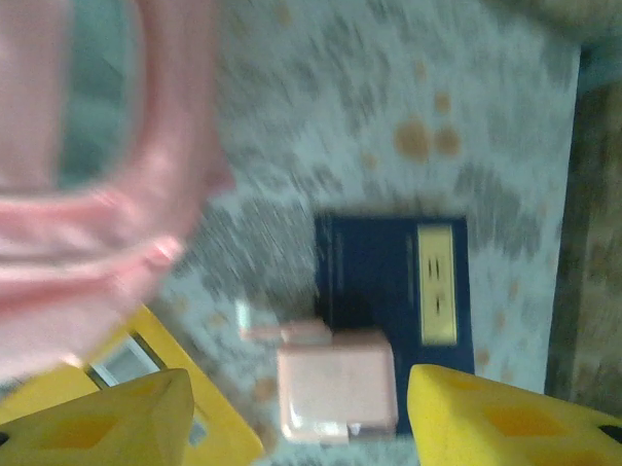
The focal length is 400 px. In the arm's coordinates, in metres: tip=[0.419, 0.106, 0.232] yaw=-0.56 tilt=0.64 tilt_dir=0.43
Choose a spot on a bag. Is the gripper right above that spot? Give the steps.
Bag: pixel (65, 253)
Spot straight below the gripper: (186, 308)
Error right in the picture: about -0.065 m
Error up in the picture: about 0.036 m
Picture right, in the arm's axes = (cos(yaw), sin(yaw)) = (cos(-0.56), sin(-0.56)) = (0.847, -0.531)
Picture up, in the arm's axes = (-sin(yaw), cos(yaw)) = (0.531, 0.847)
Move = error right * picture right + error up * picture up = -0.065 * (0.847, -0.531) + 0.036 * (0.531, 0.847) = (-0.036, 0.065) m
New position = tip + move = (0.419, 0.106) + (-0.036, 0.065) = (0.383, 0.171) m
Distance to move = sqrt((-0.036)^2 + 0.065^2) = 0.074 m
Lined up (within 0.02 m)? 0.074 >= 0.02, so no
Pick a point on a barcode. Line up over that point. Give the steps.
Barcode: pixel (130, 362)
Spot straight below the gripper: (186, 308)
Error right in the picture: about -0.037 m
Error up in the picture: about -0.031 m
Picture right, in the arm's axes = (cos(yaw), sin(yaw)) = (cos(-0.56), sin(-0.56)) = (0.847, -0.531)
Picture up, in the arm's axes = (-sin(yaw), cos(yaw)) = (0.531, 0.847)
Move = error right * picture right + error up * picture up = -0.037 * (0.847, -0.531) + (-0.031) * (0.531, 0.847) = (-0.048, -0.007) m
New position = tip + move = (0.419, 0.106) + (-0.048, -0.007) = (0.371, 0.099) m
Distance to move = sqrt((-0.048)^2 + (-0.007)^2) = 0.049 m
Lined up before the move (within 0.02 m)? 0.049 >= 0.02, so no
